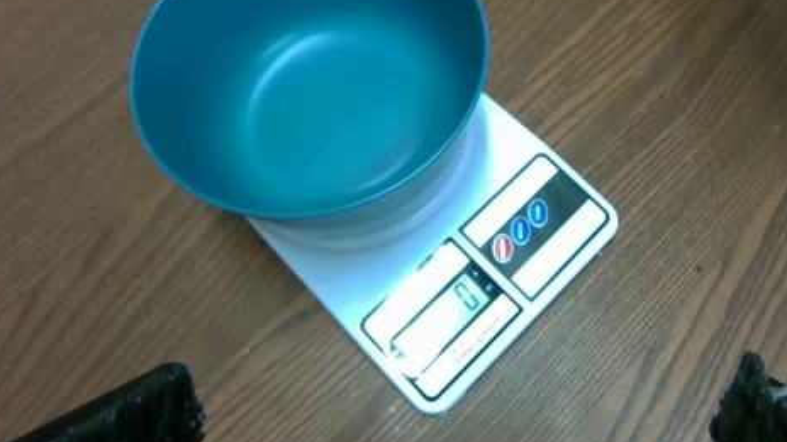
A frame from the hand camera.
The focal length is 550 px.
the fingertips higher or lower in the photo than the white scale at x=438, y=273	lower
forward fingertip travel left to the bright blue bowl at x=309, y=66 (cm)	25.4
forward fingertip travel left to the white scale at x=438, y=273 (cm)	17.8
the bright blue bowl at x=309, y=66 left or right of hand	left
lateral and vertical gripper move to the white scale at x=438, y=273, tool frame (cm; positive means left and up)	(+1.6, -9.3)
